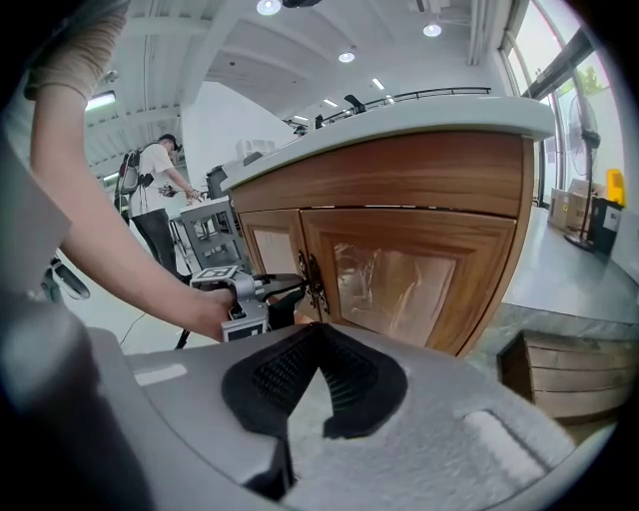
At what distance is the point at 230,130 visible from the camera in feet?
7.76

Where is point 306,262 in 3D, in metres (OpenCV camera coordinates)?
(-0.024, 0.021, 0.288)

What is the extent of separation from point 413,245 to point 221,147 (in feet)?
11.71

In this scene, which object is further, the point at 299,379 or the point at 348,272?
the point at 348,272

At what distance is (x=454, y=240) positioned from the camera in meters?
0.12

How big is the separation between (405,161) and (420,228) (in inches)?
2.77

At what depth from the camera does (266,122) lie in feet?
9.86

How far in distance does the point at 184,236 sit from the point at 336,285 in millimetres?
2561

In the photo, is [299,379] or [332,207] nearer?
[299,379]

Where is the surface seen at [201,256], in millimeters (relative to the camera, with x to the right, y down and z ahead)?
(-917, 38, 1011)

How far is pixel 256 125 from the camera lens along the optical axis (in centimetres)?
283.0

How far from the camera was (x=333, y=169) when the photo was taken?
0.565 feet

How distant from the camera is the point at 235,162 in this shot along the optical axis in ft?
4.48

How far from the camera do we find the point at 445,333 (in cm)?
16.5

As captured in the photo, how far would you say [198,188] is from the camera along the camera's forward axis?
1.99m

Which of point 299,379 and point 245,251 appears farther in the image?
point 245,251

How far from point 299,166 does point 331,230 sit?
4.14 inches
